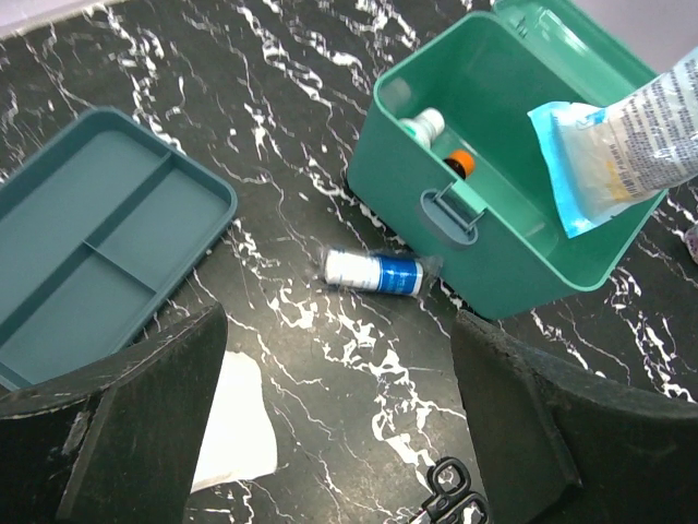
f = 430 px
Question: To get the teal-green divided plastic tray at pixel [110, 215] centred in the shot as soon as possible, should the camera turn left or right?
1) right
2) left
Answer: 2

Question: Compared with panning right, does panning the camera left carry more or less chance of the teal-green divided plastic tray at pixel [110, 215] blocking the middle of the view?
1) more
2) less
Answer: 1

